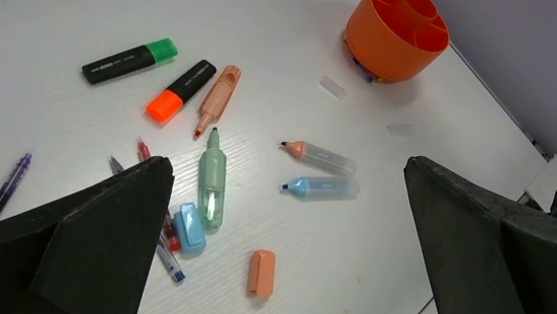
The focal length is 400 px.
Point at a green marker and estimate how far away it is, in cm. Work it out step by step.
Location: (213, 159)
Edges: (199, 178), (224, 180)
Span in the image = √((224 - 199)² + (180 - 178)²) = 25 px
Actual span ≈ 2.5 cm
Distance = focal length · actual span / span in the image = 400 · 2.5 / 25 = 40.0 cm
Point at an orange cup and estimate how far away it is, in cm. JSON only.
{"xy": [395, 30], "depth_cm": 59.8}
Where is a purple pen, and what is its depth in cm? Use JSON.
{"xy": [22, 165], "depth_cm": 33.9}
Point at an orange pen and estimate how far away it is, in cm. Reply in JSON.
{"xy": [215, 101], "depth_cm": 45.5}
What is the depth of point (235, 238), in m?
0.40
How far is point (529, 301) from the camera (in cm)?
7.4
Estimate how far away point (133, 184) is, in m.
0.12
